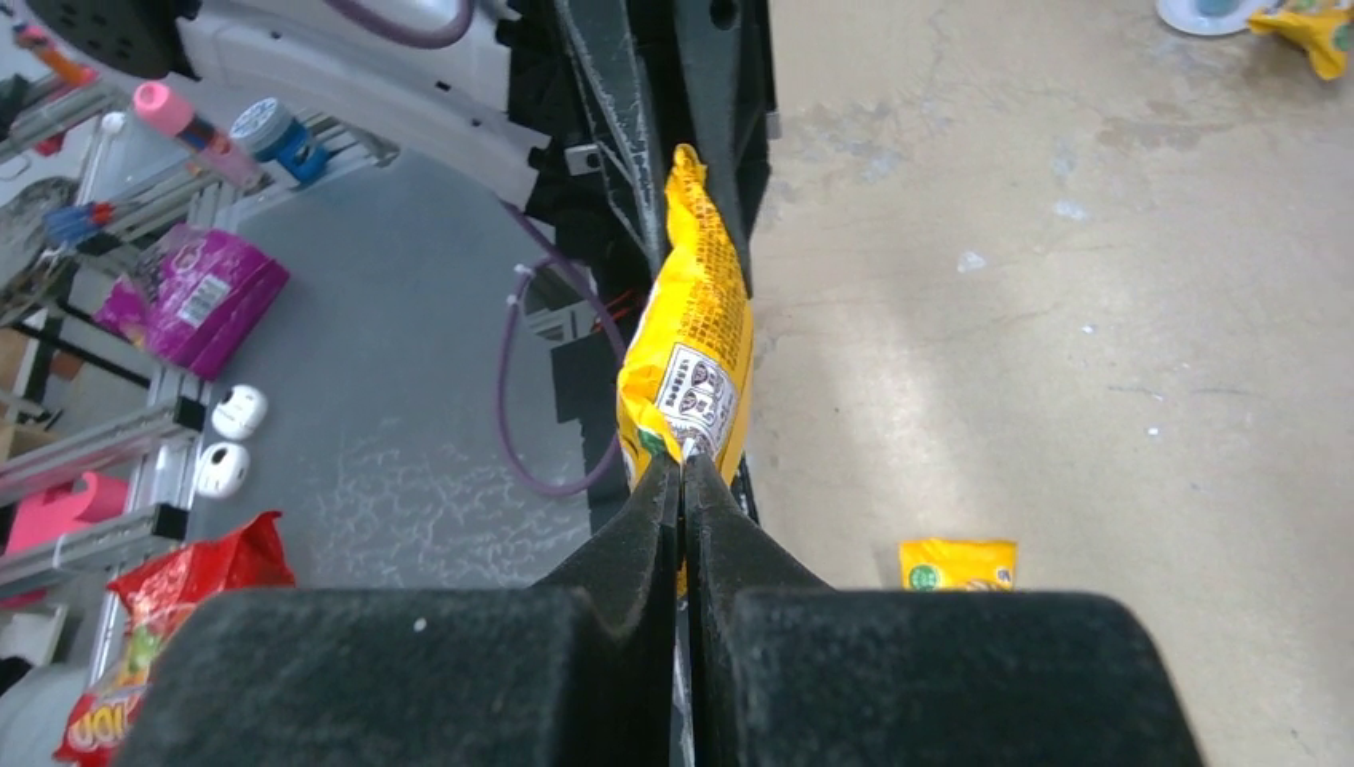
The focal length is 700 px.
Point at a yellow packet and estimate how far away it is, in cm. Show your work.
Location: (971, 566)
Opposite edges: (901, 564), (1014, 564)
Size in pixels = 1014 - 901 = 113 px
True size ≈ 6.0 cm
Depth = focal length · true size / size in pixels = 700 · 6.0 / 113 = 37.2 cm
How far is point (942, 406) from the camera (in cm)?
43.2
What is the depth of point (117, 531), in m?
0.61
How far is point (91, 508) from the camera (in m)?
0.64
